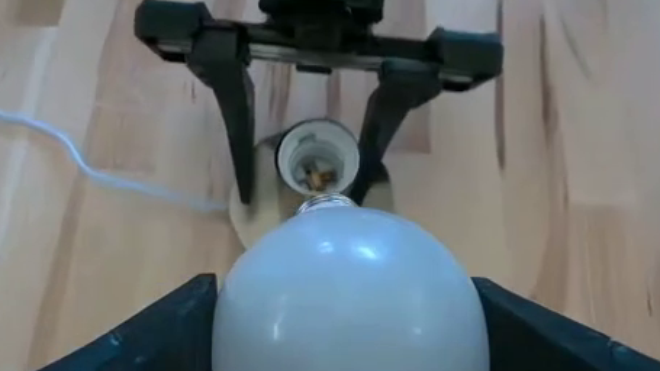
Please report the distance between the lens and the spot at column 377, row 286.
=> 84 millimetres, roughly.
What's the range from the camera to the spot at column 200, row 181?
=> 281 millimetres or so.
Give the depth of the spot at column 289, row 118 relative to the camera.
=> The depth is 304 millimetres.
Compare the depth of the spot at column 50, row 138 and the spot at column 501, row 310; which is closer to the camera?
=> That would be the spot at column 501, row 310.
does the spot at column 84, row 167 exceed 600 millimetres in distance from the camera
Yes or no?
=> No.
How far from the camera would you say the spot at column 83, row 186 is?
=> Depth: 272 millimetres.
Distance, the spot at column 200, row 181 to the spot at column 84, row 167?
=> 72 millimetres
